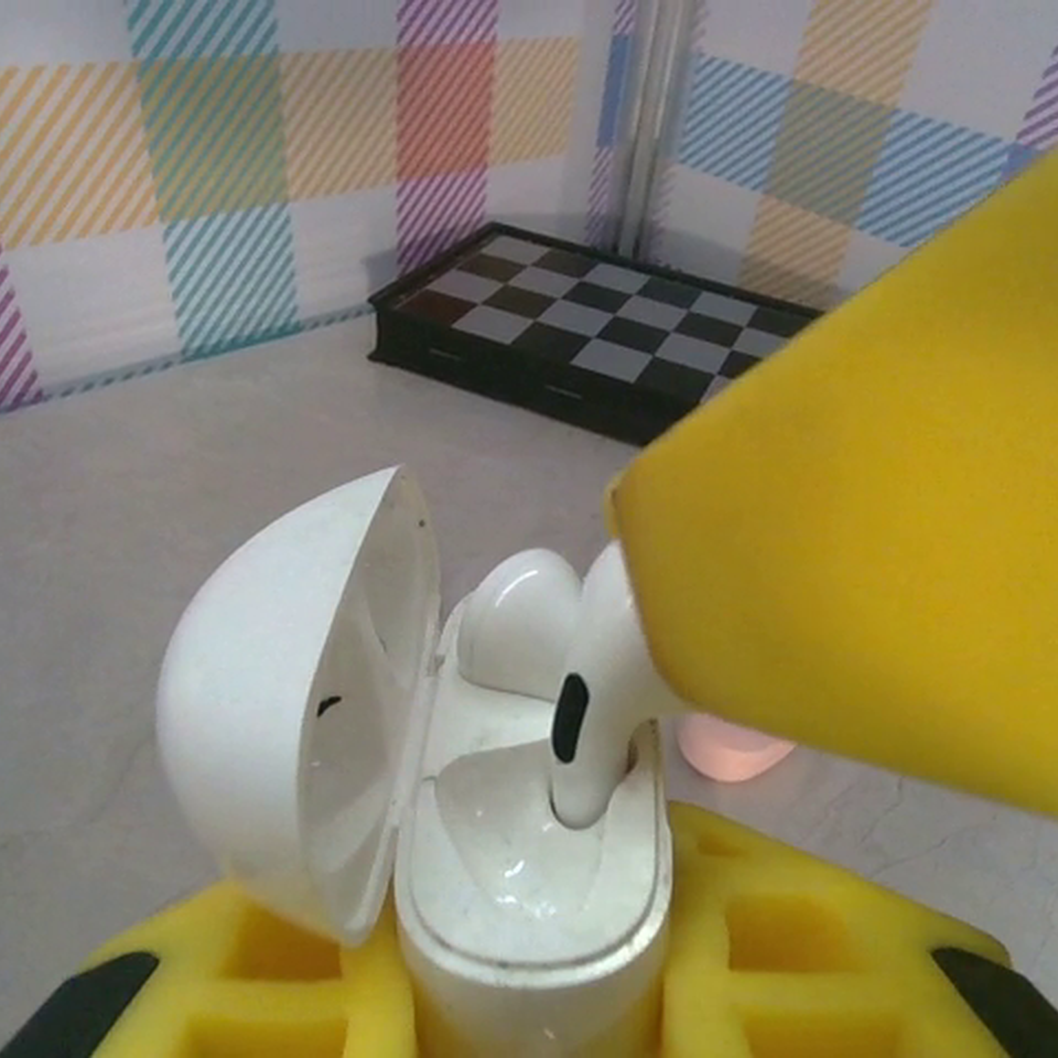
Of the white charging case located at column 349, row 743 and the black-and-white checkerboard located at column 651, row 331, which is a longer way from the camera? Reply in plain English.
My answer is the black-and-white checkerboard.

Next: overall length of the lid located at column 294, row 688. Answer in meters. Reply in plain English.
Looks like 0.033 meters.

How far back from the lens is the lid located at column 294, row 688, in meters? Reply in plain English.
Close to 0.055 meters.

